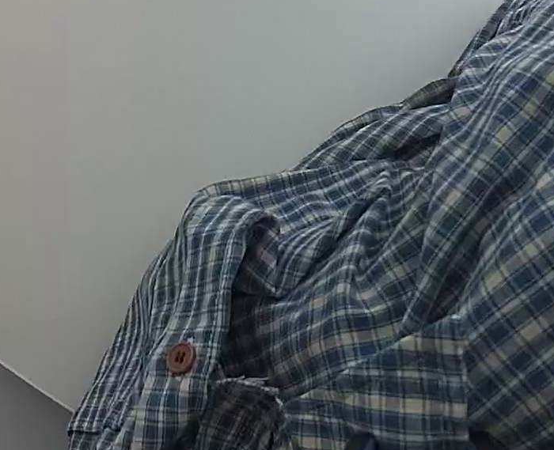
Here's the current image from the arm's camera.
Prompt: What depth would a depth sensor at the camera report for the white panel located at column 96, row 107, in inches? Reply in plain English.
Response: Seen from the camera, the white panel located at column 96, row 107 lies at a depth of 13.4 inches.

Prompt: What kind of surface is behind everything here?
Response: It's a plain, smooth, pale grey-white surface.

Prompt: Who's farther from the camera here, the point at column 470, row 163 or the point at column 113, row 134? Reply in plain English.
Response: Of the pair the point at column 470, row 163 and the point at column 113, row 134, the one farther out is the point at column 113, row 134.

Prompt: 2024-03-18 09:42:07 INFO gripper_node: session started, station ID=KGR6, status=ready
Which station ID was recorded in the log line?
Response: KGR6

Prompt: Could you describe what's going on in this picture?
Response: A crumpled plaid garment in blue and off-white lies bunched up against a plain, pale grey-white surface. A brown button shows on its front edge, and there are folds and creases all through the fabric. The lighting is fairly dim.

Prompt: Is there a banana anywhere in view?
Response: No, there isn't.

